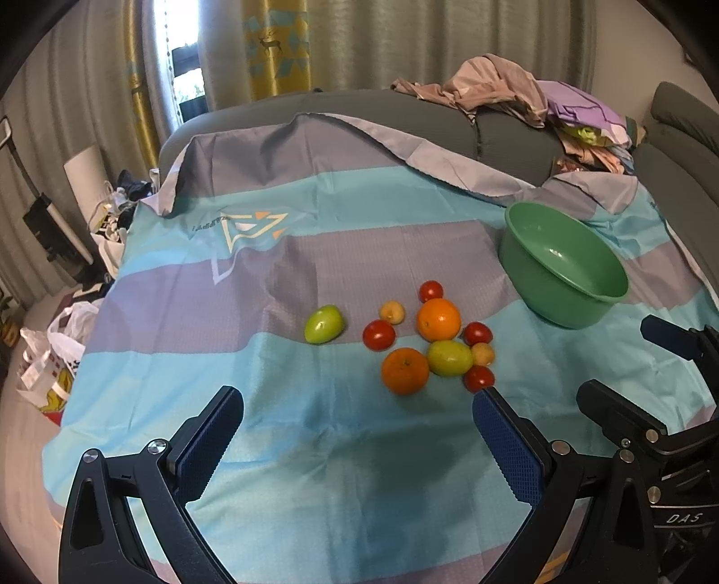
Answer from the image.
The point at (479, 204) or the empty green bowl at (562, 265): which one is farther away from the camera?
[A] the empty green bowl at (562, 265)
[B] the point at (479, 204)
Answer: B
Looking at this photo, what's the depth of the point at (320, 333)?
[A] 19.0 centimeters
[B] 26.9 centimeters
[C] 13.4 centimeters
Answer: B
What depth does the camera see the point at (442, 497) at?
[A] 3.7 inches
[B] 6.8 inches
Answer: B
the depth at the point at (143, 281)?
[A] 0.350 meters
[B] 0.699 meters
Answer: A
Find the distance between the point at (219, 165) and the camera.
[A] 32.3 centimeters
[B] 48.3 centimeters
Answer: B
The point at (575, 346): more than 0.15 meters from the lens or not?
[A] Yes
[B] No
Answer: A
